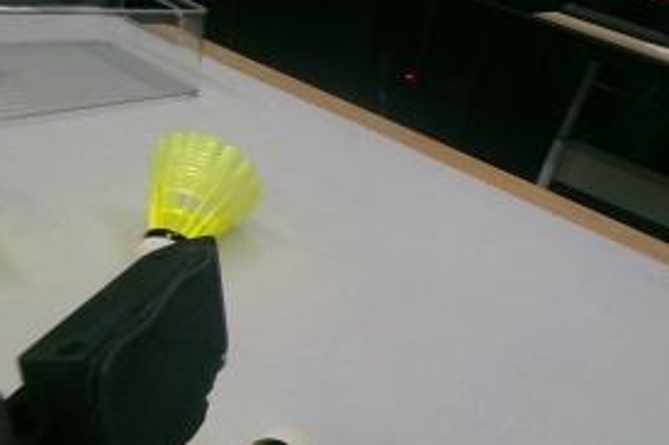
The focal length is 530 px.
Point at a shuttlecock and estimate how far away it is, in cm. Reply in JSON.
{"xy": [203, 195], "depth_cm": 28.1}
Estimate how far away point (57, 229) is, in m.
0.28
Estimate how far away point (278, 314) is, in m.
0.27
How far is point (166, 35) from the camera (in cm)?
42.9
